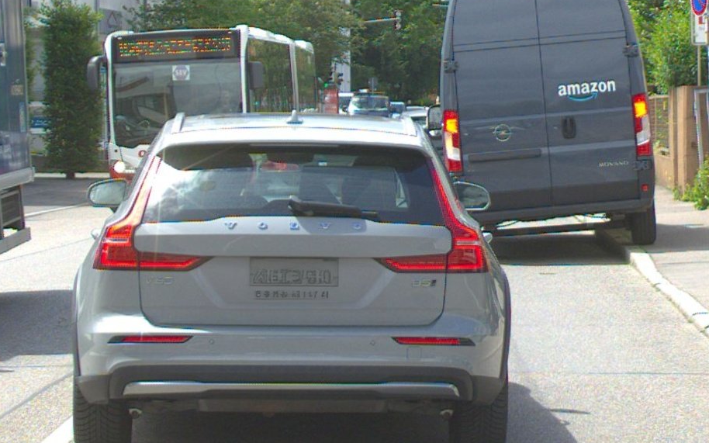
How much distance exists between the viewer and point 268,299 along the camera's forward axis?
1040 cm

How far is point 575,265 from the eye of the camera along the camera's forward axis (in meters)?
25.5

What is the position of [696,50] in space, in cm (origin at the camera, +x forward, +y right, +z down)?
(4089, 528, -263)

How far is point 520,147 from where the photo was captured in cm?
2558

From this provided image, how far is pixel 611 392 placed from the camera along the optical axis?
14433 mm

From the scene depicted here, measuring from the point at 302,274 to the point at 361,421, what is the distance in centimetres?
72

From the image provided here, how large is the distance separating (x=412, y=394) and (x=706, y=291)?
11.6 m

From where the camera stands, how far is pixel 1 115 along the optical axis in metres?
19.6

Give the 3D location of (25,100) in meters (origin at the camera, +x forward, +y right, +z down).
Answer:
(20.84, -2.57, -0.94)

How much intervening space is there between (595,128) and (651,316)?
633 cm

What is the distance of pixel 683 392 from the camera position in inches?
570

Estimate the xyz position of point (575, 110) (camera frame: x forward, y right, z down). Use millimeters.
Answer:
(25542, 2130, -1063)

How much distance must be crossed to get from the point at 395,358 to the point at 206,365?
28.9 inches

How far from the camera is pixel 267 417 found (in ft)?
35.3

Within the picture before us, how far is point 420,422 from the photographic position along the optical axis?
11170 mm

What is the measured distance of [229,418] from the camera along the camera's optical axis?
35.2ft
